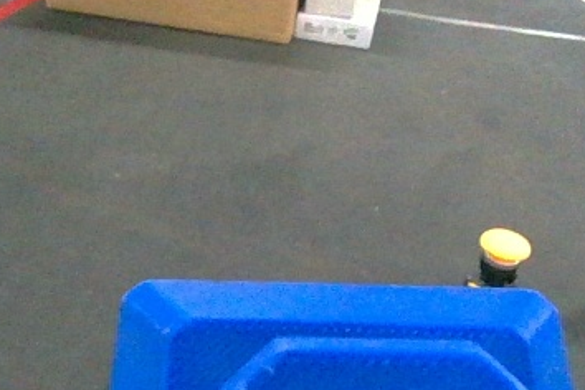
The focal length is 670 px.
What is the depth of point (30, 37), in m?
1.10
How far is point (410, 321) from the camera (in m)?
0.07
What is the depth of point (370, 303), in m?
0.07
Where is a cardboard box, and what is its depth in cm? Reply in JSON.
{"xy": [334, 30], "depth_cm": 120.9}
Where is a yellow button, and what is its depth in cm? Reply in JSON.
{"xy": [504, 245], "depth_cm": 52.6}
